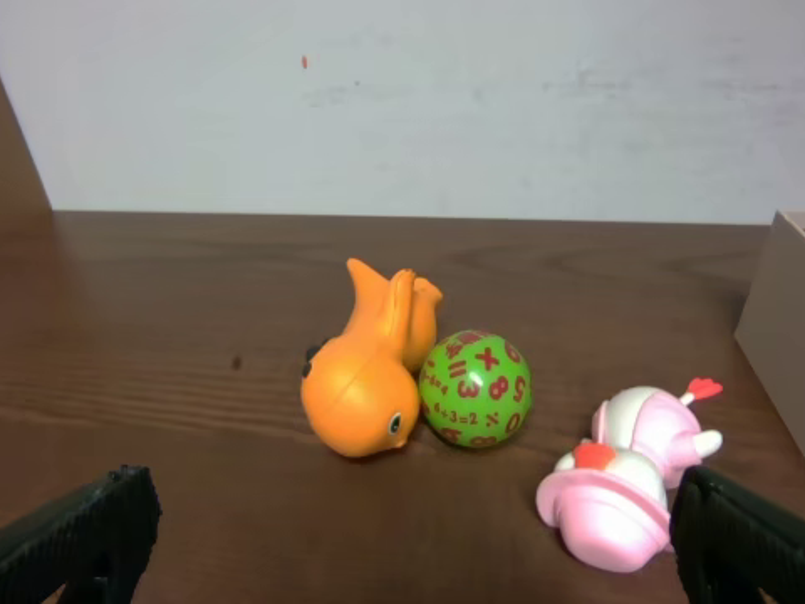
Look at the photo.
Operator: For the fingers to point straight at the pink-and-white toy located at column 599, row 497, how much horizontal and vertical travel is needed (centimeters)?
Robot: 8.8cm to the right and 11.4cm down
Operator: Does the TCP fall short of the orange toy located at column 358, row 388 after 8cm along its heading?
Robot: yes
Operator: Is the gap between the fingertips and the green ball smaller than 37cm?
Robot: yes
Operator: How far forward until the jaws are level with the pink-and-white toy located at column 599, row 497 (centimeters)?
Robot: 11.0cm
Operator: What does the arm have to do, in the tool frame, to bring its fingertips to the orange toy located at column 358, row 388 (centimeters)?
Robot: 2.5cm to the left, 9.9cm down and 17.3cm forward
